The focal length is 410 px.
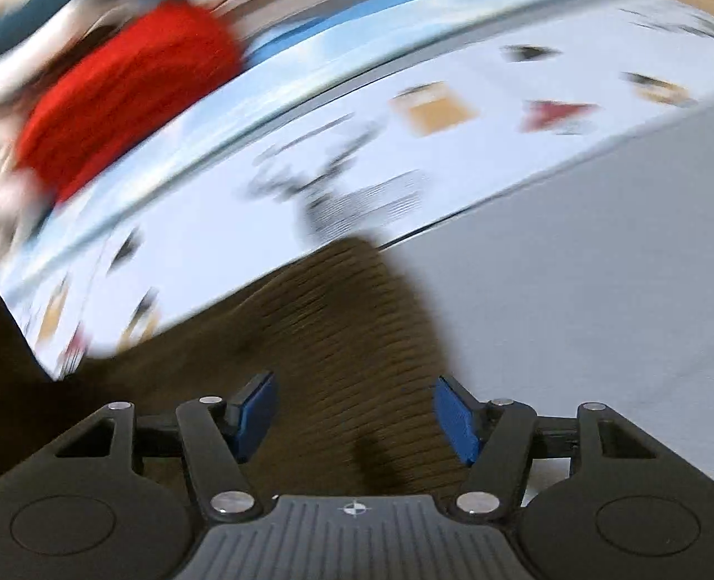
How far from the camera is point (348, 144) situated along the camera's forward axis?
0.46 m

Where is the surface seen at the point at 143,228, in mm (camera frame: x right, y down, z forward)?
(-318, -90, 556)

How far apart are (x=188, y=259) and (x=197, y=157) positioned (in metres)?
0.26

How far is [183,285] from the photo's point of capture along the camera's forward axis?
42.1 cm

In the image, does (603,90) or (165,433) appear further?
(603,90)

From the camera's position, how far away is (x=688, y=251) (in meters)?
0.22

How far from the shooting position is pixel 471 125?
39.5 centimetres

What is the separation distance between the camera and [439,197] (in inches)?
13.80

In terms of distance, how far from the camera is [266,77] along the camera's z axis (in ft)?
2.35

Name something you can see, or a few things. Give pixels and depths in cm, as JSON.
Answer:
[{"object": "white sheet", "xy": [472, 78], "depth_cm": 45.4}, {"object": "bed", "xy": [639, 301], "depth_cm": 22.5}]

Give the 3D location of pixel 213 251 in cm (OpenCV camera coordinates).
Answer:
(-15.7, -4.2, 43.5)

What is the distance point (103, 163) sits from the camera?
0.82m

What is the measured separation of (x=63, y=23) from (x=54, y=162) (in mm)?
341

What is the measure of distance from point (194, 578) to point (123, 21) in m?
1.07

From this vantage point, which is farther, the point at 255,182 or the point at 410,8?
the point at 410,8

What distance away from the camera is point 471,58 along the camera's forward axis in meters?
0.49

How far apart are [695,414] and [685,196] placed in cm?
17.7

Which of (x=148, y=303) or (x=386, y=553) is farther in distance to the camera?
(x=148, y=303)
